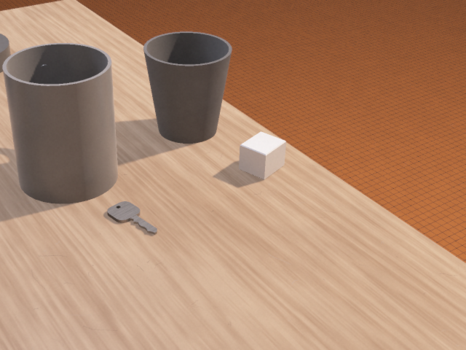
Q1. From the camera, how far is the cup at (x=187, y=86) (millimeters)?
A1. About 698 mm

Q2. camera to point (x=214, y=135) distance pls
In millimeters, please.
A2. About 759 mm

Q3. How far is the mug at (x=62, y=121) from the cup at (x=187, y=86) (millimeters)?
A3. About 142 mm

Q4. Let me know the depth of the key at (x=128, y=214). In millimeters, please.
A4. About 629 mm

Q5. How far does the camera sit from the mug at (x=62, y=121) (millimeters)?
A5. About 603 mm

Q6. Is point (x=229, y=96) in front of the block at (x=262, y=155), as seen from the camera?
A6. Nope

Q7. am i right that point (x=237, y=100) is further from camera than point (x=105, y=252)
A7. Yep

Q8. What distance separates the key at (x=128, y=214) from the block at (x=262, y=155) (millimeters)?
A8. About 137 mm

